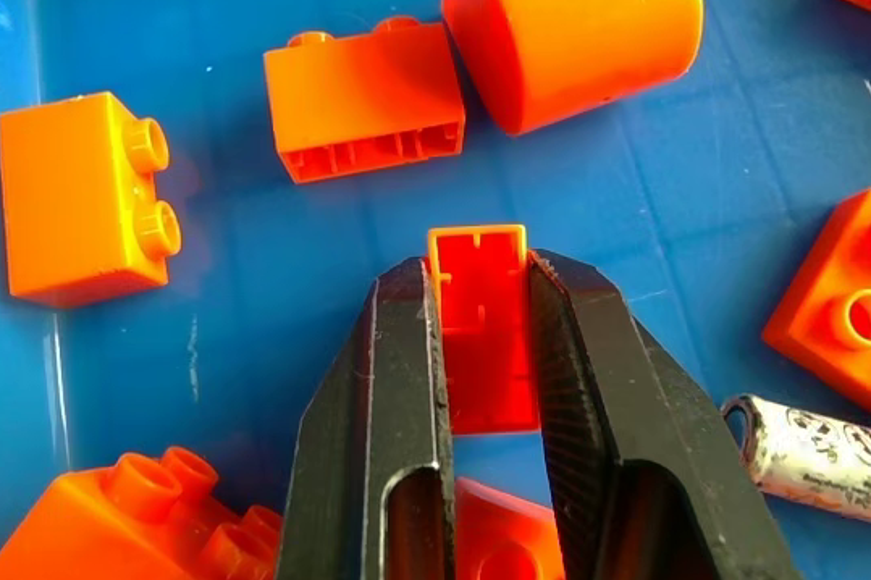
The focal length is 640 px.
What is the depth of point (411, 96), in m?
0.10
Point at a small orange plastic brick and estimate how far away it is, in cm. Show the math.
Pixel: (480, 315)
Edge pixels: (477, 227), (489, 432)
Size in pixels = √((489 - 477)² + (432 - 227)²) = 205 px
Real size ≈ 3.0 cm
Distance from the camera = focal length × real size / size in pixels = 640 × 3.0 / 205 = 9.4 cm
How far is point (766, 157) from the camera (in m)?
0.12
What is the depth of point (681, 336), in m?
0.10
